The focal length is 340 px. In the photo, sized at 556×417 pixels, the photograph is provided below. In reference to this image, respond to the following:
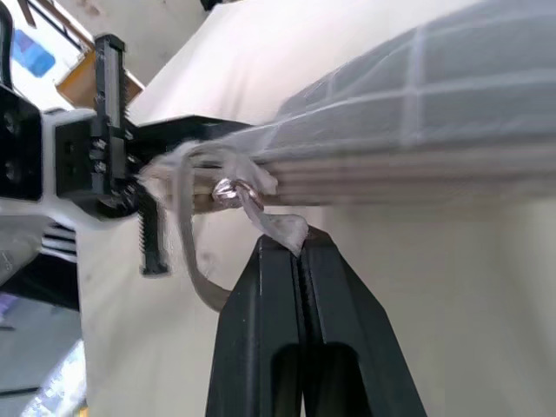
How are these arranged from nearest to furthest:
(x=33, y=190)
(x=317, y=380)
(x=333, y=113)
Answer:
1. (x=317, y=380)
2. (x=333, y=113)
3. (x=33, y=190)

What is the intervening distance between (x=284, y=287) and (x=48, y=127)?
147 millimetres

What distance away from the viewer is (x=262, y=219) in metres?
0.09

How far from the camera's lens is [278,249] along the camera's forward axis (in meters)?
0.07

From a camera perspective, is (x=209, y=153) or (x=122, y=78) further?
(x=122, y=78)

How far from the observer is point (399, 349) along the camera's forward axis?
62mm

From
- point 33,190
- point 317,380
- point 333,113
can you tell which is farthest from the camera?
point 33,190

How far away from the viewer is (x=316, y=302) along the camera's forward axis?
0.208 ft

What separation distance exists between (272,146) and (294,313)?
0.173ft

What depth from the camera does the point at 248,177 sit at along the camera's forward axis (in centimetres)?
9.5

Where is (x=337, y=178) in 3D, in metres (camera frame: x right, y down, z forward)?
(0.017, -0.008, 0.090)

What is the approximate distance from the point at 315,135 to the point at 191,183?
39mm

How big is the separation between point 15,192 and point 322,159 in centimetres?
13.5

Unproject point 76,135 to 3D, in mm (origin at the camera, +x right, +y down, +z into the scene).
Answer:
(-90, -33, 155)

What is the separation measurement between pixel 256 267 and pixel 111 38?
159 millimetres

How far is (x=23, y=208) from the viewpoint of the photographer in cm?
14.7

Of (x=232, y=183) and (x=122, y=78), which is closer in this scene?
(x=232, y=183)

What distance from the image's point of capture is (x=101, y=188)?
0.506 feet

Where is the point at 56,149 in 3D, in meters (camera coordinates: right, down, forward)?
(-0.098, -0.027, 0.154)

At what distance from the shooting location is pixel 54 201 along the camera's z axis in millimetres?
155

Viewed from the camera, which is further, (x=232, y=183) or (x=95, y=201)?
(x=95, y=201)

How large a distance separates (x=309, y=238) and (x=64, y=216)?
0.14 metres

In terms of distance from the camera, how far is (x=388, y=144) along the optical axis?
0.08 m
